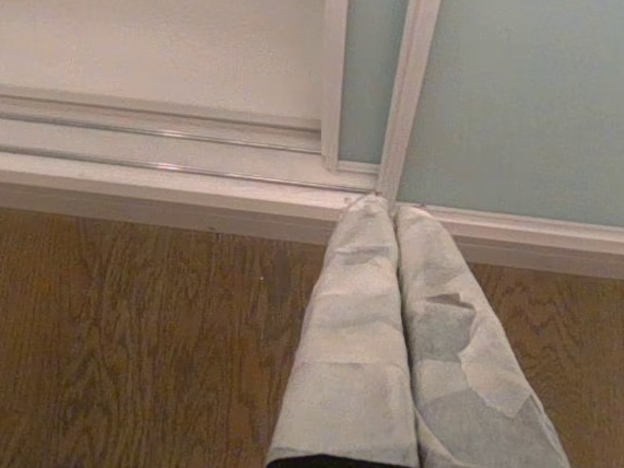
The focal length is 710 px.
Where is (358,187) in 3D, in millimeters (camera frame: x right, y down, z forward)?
(46, -45, 697)

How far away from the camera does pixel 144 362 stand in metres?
0.694

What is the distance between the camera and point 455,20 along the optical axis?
1.548ft

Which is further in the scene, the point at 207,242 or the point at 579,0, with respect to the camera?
the point at 207,242

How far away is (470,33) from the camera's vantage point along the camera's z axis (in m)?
0.481

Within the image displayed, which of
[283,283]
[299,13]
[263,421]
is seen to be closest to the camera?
[263,421]

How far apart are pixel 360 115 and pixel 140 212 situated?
26.9 cm

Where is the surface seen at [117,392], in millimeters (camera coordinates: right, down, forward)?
(-189, 154, 681)

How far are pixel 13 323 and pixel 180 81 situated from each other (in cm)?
30.1

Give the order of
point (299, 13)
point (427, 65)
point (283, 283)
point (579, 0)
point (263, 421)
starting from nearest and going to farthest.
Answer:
point (579, 0)
point (427, 65)
point (263, 421)
point (283, 283)
point (299, 13)

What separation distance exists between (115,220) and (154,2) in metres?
0.247

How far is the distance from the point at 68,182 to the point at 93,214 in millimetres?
52

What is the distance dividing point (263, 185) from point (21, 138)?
0.831 ft

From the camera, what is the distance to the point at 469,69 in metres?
0.510

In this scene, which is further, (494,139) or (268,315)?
(268,315)

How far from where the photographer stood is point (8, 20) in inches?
30.74

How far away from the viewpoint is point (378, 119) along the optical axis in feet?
2.057

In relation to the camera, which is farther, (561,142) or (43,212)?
(43,212)

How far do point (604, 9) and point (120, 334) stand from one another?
519 millimetres

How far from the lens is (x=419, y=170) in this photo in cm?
62.7

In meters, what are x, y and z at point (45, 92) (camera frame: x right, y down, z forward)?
(-0.278, -0.147, 0.743)

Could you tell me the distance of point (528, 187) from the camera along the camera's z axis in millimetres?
632

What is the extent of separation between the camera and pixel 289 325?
0.714 meters
